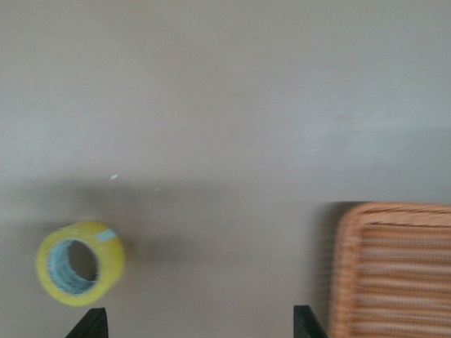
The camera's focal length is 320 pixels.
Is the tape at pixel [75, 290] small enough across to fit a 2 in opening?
no
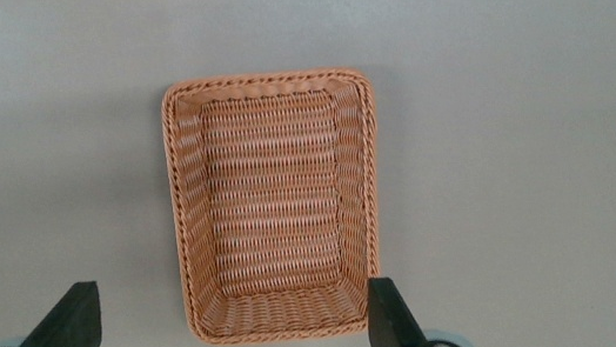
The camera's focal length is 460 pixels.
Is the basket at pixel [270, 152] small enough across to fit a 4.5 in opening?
no
